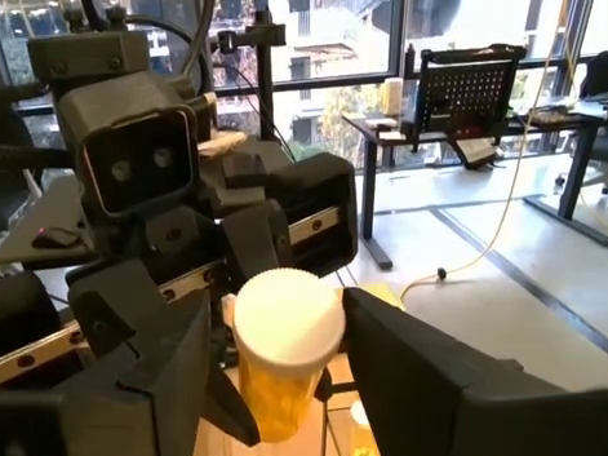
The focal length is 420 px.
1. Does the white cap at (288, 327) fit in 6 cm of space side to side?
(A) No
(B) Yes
(B) Yes
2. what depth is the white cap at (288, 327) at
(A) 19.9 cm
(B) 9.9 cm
(B) 9.9 cm
